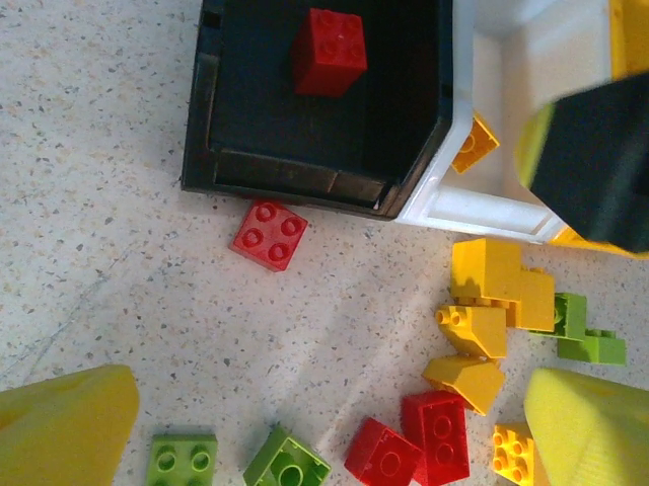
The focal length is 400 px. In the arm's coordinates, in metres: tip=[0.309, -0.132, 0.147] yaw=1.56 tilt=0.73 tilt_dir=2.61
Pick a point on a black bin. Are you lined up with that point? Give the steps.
Black bin: at (303, 168)
Spot straight below the gripper: (230, 337)
Error right in the image ≈ 0.025 m
Error up in the image ≈ 0.085 m
Image right, in the arm's axes = (cos(yaw), sin(yaw)) = (cos(1.56), sin(1.56)) = (0.011, 1.000)
Image up, in the arm's axes = (-sin(yaw), cos(yaw)) = (-1.000, 0.011)
Move = error right * image right + error up * image up = 0.025 * (0.011, 1.000) + 0.085 * (-1.000, 0.011) = (-0.085, 0.026) m
Target = tip + move = (0.309, -0.132) + (-0.085, 0.026) = (0.224, -0.106) m
Distance to move = sqrt((-0.085)^2 + 0.026^2) = 0.089 m
Lined up (within 0.02 m)? 0.089 >= 0.02, so no
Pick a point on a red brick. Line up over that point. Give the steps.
Red brick: at (269, 235)
Spot straight below the gripper: (230, 337)
Error right in the image ≈ 0.016 m
Error up in the image ≈ 0.055 m
Image right, in the arm's axes = (cos(yaw), sin(yaw)) = (cos(1.56), sin(1.56)) = (0.011, 1.000)
Image up, in the arm's axes = (-sin(yaw), cos(yaw)) = (-1.000, 0.011)
Move = error right * image right + error up * image up = 0.016 * (0.011, 1.000) + 0.055 * (-1.000, 0.011) = (-0.055, 0.017) m
Target = tip + move = (0.309, -0.132) + (-0.055, 0.017) = (0.254, -0.115) m
Distance to move = sqrt((-0.055)^2 + 0.017^2) = 0.058 m
Lined up before the move (within 0.02 m)? 0.058 >= 0.02, so no
